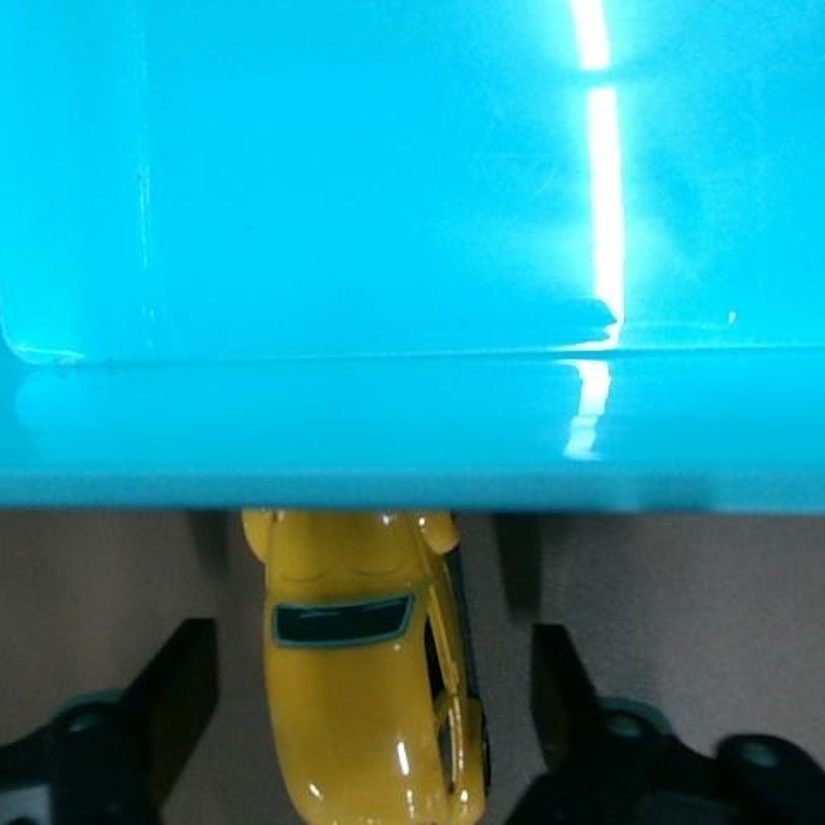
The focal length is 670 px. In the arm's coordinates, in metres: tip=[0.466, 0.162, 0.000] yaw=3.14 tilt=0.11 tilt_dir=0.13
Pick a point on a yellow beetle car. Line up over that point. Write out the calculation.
Yellow beetle car: at (368, 679)
Going straight down, the gripper lands at: (374, 671)
Offset right in the picture: about 0.003 m
Offset up in the picture: about 0.011 m
Picture right, in the arm's axes = (cos(yaw), sin(yaw)) = (cos(3.14), sin(3.14)) = (-1.000, 0.002)
Picture up, in the arm's axes = (-sin(yaw), cos(yaw)) = (-0.002, -1.000)
Move = offset right * picture right + offset up * picture up = 0.003 * (-1.000, 0.002) + 0.011 * (-0.002, -1.000) = (-0.003, -0.011) m
Goal = tip + move = (0.466, 0.162) + (-0.003, -0.011) = (0.463, 0.151) m
Distance to move = sqrt((-0.003)^2 + (-0.011)^2) = 0.011 m
Lined up to begin with (within 0.02 m)? 0.011 < 0.02, so yes
